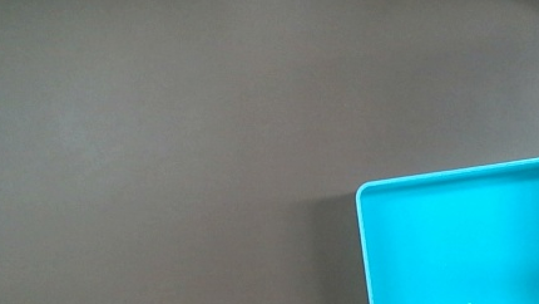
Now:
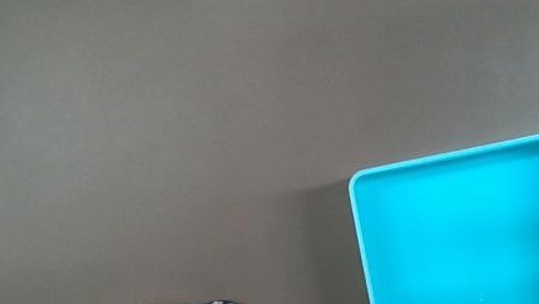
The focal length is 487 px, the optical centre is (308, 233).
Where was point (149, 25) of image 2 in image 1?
[186, 47]
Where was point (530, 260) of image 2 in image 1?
[516, 276]
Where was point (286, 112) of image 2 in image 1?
[303, 130]
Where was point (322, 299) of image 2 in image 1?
[325, 301]
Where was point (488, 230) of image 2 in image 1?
[479, 247]
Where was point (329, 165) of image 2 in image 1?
[338, 179]
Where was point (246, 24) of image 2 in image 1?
[272, 51]
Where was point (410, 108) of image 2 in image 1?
[413, 133]
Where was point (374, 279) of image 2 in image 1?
[373, 285]
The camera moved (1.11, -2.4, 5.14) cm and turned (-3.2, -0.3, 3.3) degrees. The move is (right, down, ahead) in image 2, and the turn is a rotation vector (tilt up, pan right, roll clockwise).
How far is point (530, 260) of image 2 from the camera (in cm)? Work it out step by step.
Same point in image 1: (516, 276)
Lens distortion: small
Corrected for the turn = (516, 276) rotated by (3.2, 0.3, -3.3) degrees = (520, 237)
Parallax in y = 237 - 260 = -23 px
Pixels from centre = 237 - 233 = 4 px
Depth = (focal length * move down - pixels from centre * move ahead) / parallax = (487 * (-2.4) - 4 * 5.14) / (-23) = (-1168.8 - 20.56) / (-23) = -1189.36 / (-23) = 51.7 cm
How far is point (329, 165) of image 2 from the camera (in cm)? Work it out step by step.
Same point in image 1: (338, 179)
Lens distortion: small
Corrected for the turn = (338, 179) rotated by (3.2, 0.3, -3.3) degrees = (337, 150)
Parallax in y = 150 - 165 = -15 px
Pixels from centre = 150 - 233 = -83 px
Depth = (focal length * move down - pixels from centre * move ahead) / parallax = (487 * (-2.4) - (-83) * 5.14) / (-15) = (-1168.8 - (-426.62)) / (-15) = -742.18 / (-15) = 49.5 cm
